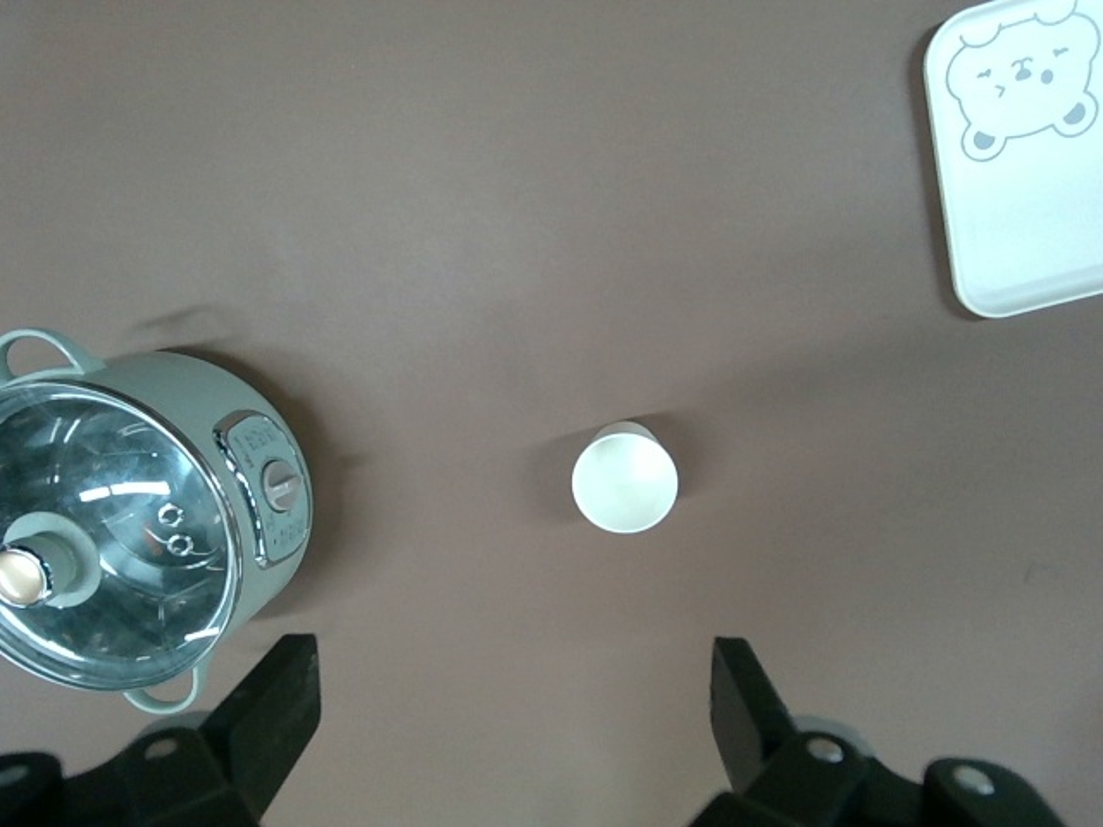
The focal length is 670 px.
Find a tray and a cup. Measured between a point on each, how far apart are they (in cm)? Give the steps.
Tray: at (1012, 73), depth ≈ 47.9 cm
Cup: at (626, 474), depth ≈ 48.8 cm
Difference across the image ≈ 40.2 cm
Depth difference = 48.8 − 47.9 = 0.9 cm
Total distance = √(difference across the image² + depth difference²) = √(40.2² + 0.9²) = 40.2 cm
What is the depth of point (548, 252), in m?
0.539
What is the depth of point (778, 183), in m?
0.512
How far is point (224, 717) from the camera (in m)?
0.117
